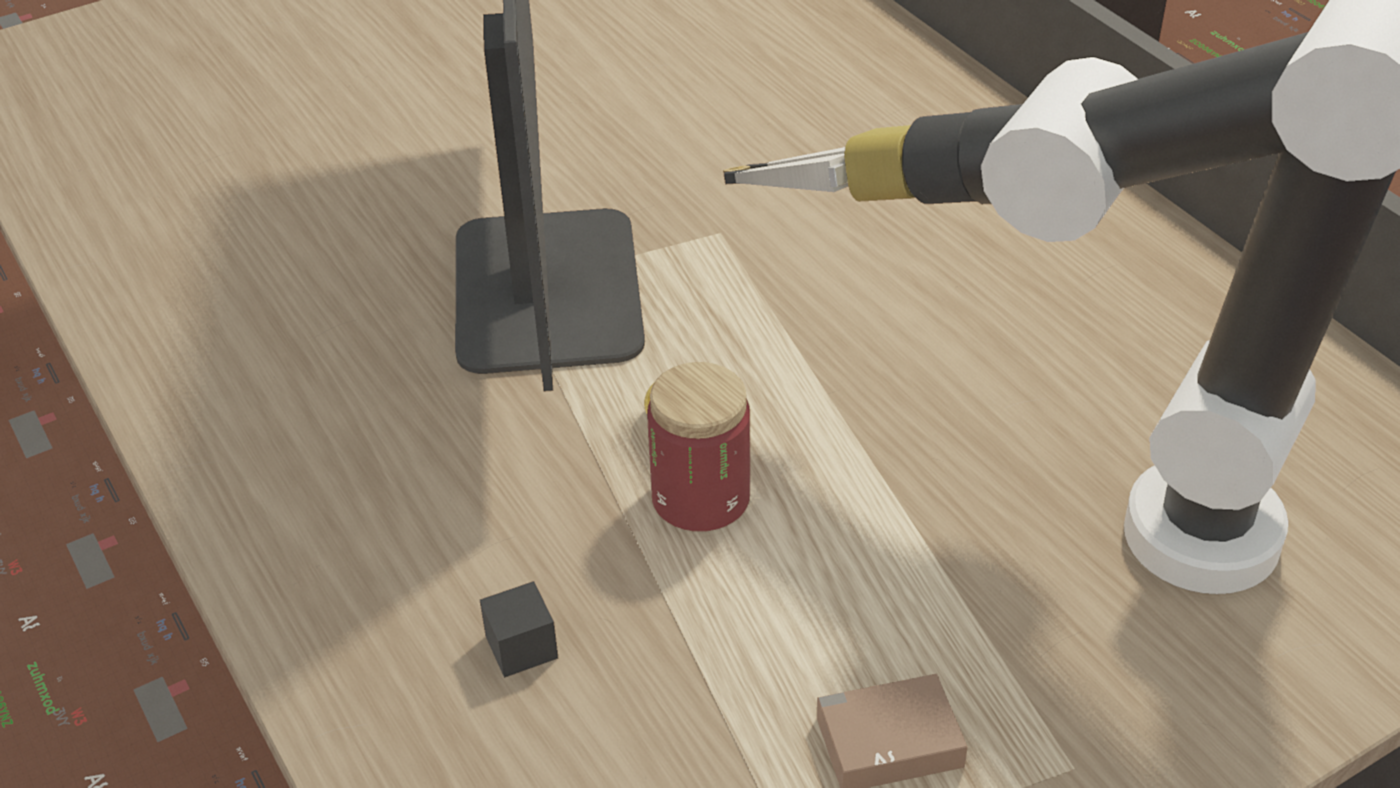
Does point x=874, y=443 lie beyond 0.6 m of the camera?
yes
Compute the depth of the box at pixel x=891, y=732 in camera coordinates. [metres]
1.2
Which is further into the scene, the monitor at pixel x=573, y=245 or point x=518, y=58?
monitor at pixel x=573, y=245
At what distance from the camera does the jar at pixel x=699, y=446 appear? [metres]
1.3
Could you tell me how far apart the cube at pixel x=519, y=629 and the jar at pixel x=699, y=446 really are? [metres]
0.2
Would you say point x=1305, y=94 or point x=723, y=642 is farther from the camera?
point x=723, y=642
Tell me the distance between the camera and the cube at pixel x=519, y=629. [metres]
1.2
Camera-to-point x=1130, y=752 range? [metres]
1.2
